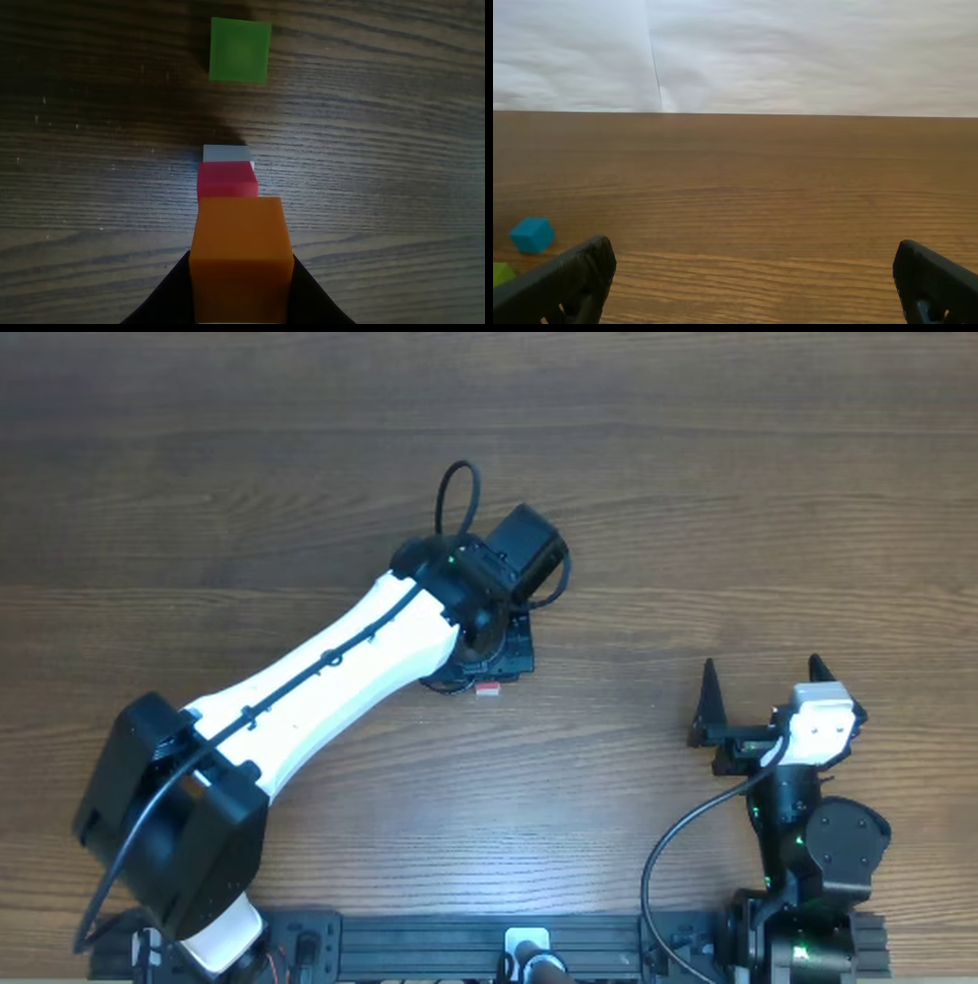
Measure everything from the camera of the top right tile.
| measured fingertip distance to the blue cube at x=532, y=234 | 31.8 cm |
